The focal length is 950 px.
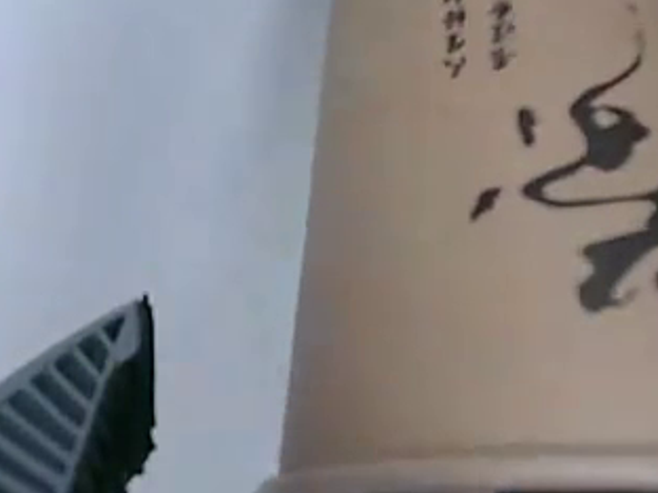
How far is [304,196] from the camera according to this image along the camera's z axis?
0.191m

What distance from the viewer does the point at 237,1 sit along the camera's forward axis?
0.193 metres

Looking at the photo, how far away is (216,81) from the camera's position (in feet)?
0.647

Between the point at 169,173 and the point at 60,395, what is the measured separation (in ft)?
0.342

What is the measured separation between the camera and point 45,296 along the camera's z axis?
0.733 ft

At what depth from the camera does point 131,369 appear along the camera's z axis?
0.116 metres

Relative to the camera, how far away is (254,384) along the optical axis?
0.657ft

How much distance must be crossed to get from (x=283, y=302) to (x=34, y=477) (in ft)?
0.340

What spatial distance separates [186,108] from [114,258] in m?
0.039

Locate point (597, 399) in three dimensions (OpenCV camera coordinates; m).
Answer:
(0.022, 0.012, 0.083)

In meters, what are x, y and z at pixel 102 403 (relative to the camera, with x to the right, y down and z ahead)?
(-0.025, 0.018, 0.106)

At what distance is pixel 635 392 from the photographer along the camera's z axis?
85 mm

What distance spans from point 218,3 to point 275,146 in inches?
1.31

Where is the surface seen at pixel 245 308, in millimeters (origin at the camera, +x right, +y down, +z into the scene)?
(-17, 13, 199)

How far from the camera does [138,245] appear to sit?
210mm

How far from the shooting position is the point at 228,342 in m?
0.202
